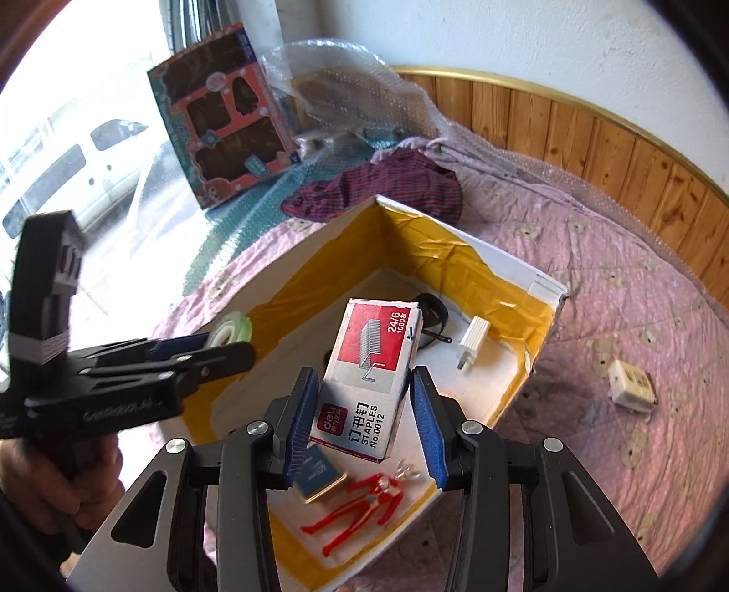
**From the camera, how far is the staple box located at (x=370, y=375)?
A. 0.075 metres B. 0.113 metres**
B. 0.113 metres

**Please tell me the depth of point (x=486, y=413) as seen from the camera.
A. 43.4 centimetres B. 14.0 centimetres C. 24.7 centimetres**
C. 24.7 centimetres

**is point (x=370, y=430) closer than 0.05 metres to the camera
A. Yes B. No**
B. No

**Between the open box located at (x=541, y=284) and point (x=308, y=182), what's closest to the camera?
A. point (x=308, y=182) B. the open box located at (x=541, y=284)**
B. the open box located at (x=541, y=284)

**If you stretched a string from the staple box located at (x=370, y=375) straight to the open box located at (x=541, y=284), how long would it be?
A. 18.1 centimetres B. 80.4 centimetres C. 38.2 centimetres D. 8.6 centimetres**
A. 18.1 centimetres

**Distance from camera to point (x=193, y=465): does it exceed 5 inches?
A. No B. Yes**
A. No

